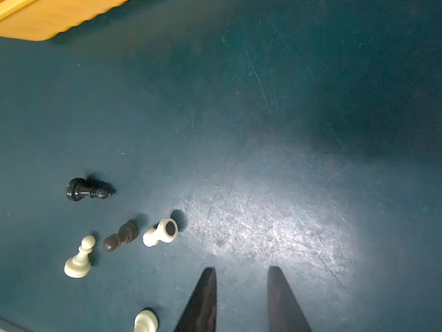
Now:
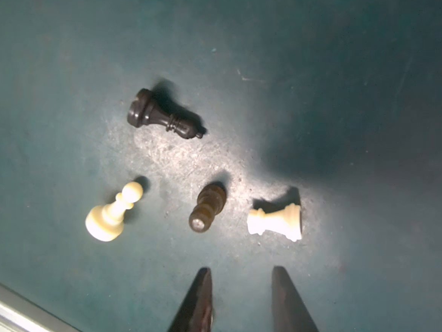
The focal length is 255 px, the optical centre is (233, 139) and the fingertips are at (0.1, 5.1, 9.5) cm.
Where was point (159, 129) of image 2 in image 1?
[90, 199]
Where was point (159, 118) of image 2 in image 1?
[83, 191]
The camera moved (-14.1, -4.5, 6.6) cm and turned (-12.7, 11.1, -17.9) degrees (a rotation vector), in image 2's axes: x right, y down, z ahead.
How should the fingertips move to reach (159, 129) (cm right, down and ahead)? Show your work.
In image 1: (90, 199)
Lens distortion: small
Corrected for the turn = (90, 199) rotated by (12.7, -11.1, 17.9) degrees = (14, 85)
Parallax in x = 14 - 159 = -145 px
Pixels from centre = 14 - 233 = -219 px
Depth = (focal length × move right - pixels from centre × move ahead) / parallax = (255 × (-14.1) - (-219) × 6.6) / (-145) = (-3595.5 - (-1445.4)) / (-145) = -2150.1 / (-145) = 14.8 cm
Right of the camera = (x - centre x) × depth / focal length = (159 - 233) × 14.8 / 255 = -4.3 cm
Down from the camera = (y - centre y) × depth / focal length = (129 - 139) × 14.8 / 255 = -0.6 cm
Offset = (right, down, depth) - fingertips = (-4.3, -0.6, 14.8) - (0.1, 5.1, 9.5) = (-4.4, -5.7, 5.3) cm
Between the fingers? no
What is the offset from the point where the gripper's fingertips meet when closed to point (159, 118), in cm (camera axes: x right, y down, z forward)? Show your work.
In image 1: (83, 191)
Lens distortion: small
Corrected for the turn = (83, 191) rotated by (12.7, -11.1, 17.9) degrees = (6, 74)
Parallax in x = 6 - 159 = -153 px
Pixels from centre = 6 - 233 = -227 px
Depth = (focal length × move right - pixels from centre × move ahead) / parallax = (255 × (-14.1) - (-227) × 6.6) / (-153) = (-3595.5 - (-1498.2)) / (-153) = -2097.3 / (-153) = 13.7 cm
Right of the camera = (x - centre x) × depth / focal length = (159 - 233) × 13.7 / 255 = -4.0 cm
Down from the camera = (y - centre y) × depth / focal length = (118 - 139) × 13.7 / 255 = -1.1 cm
Offset = (right, down, depth) - fingertips = (-4.0, -1.1, 13.7) - (0.1, 5.1, 9.5) = (-4.1, -6.2, 4.2) cm
Between the fingers? no
